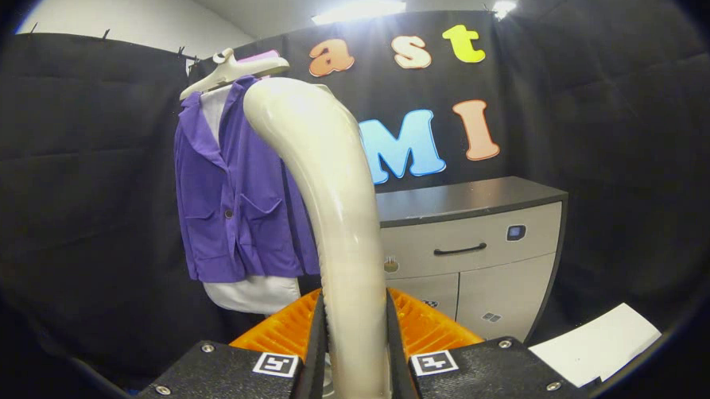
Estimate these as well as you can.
The range from the camera to the steamer at (333, 199) is 0.118 m.
The camera is separated from the purple shirt at (234, 199) by 0.589 m.
The actual distance between the steamer at (333, 199) and the spot at pixel (234, 117) is close to 0.605 m.
Of the spot at pixel (518, 332) and the spot at pixel (324, 164), the one sitting further away is the spot at pixel (518, 332).
Of the spot at pixel (420, 5) and the spot at pixel (234, 117), the more remote from the camera is the spot at pixel (420, 5).
The range from the camera to the spot at pixel (330, 180) is 0.118 m.
